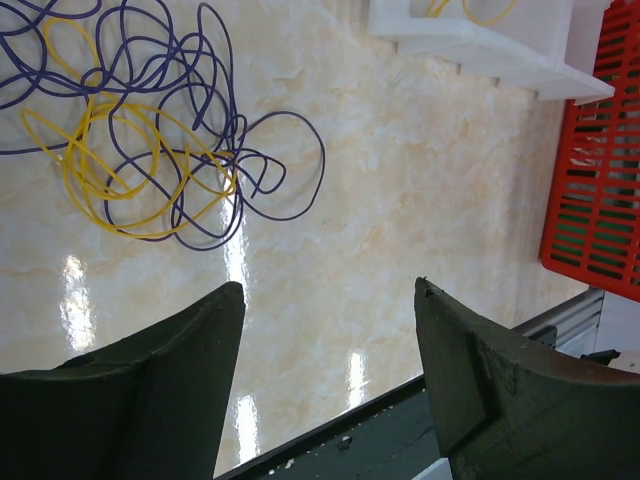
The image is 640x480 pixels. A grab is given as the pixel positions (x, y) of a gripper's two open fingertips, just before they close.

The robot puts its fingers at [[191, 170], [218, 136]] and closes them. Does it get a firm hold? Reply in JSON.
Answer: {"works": true}

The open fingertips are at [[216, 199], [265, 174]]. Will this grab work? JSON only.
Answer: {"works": false, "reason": "slips"}

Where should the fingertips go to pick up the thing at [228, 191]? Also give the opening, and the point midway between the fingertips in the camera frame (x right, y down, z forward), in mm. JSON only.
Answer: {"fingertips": [[196, 168], [223, 151]], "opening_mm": 22, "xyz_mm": [-76, -53, 256]}

